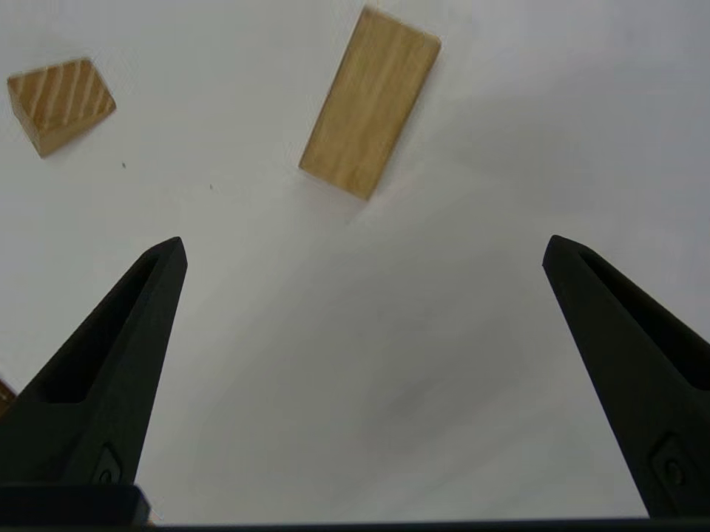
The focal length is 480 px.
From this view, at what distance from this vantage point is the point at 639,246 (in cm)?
19.8

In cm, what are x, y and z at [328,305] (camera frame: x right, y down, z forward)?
(-1.2, 1.8, 22.1)

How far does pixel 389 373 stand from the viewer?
22.5 cm

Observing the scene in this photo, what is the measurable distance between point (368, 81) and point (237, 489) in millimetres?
216

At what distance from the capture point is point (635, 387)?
0.090m

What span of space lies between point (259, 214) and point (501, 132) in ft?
0.354

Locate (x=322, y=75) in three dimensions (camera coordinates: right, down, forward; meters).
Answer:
(-0.014, -0.078, 0.195)

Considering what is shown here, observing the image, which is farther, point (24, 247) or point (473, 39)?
point (24, 247)

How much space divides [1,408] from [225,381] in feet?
2.856

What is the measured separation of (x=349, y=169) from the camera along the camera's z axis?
17.4 centimetres

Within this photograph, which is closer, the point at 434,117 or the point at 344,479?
the point at 434,117

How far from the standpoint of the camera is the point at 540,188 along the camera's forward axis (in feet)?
0.646

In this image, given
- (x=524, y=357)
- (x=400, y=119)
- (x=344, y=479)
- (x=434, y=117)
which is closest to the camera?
(x=400, y=119)

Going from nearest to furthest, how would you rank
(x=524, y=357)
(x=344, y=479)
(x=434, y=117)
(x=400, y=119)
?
(x=400, y=119), (x=434, y=117), (x=524, y=357), (x=344, y=479)

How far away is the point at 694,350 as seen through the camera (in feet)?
0.283

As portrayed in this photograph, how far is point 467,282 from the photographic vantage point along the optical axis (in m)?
0.210

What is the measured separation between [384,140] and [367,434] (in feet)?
0.470

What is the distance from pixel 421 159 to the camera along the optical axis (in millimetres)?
199

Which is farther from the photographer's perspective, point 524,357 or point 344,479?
point 344,479

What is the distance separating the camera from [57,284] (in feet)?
0.772

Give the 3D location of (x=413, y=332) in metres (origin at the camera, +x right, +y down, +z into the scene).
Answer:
(0.026, 0.031, 0.219)

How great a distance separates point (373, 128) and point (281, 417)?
0.150 metres

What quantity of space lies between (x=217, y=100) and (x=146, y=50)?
0.037 m
